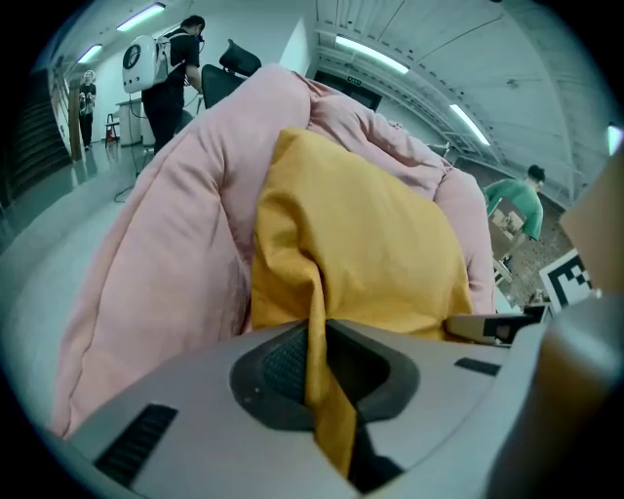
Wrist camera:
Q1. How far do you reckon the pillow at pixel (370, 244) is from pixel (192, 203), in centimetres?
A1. about 18.1 centimetres

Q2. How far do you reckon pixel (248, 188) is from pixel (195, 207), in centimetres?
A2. about 7.2 centimetres

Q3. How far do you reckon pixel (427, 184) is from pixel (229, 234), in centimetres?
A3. about 41.2 centimetres

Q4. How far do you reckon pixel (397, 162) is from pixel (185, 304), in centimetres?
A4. about 39.8 centimetres

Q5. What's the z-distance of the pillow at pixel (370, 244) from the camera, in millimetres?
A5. about 133 millimetres

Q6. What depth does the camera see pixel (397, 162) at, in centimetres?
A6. about 25.8 centimetres

